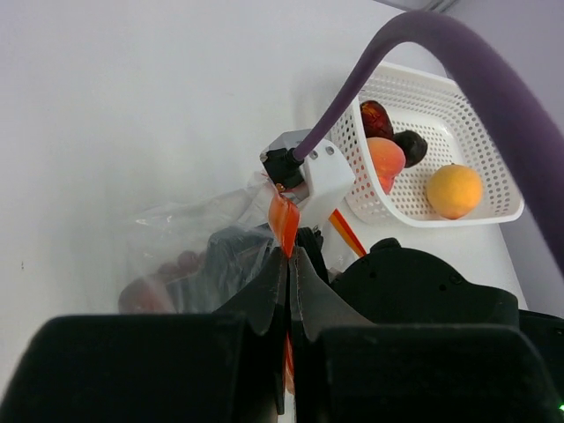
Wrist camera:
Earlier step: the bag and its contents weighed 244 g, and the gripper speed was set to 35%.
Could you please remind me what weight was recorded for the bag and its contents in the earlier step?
It was 244 g.
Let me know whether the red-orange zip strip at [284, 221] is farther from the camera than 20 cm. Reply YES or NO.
NO
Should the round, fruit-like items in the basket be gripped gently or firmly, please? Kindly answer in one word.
Gently
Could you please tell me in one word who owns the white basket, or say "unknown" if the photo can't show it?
Unknown
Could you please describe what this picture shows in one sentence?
A dark gripper is over a clear plastic bag with an orange strip on a white surface, with a purple cable arching overhead and a white basket of round, fruit-like items nearby.
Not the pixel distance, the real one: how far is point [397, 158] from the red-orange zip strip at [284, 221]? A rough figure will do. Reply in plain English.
About 35 cm apart.
